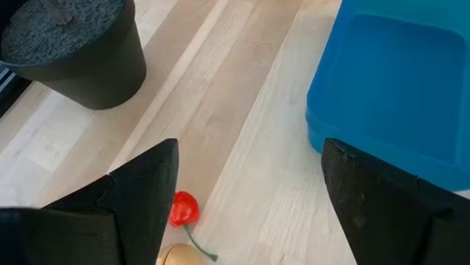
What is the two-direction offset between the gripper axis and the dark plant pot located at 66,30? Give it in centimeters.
13.3 centimeters left and 2.8 centimeters up
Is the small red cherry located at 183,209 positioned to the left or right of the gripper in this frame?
left
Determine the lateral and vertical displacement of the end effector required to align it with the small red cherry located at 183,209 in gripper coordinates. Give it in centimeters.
3.6 centimeters left and 9.3 centimeters down
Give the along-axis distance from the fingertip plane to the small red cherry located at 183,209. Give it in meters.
~0.082 meters
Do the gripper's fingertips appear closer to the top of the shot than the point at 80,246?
yes
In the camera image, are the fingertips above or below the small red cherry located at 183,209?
above
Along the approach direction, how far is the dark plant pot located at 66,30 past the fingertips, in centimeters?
~14.9 centimeters
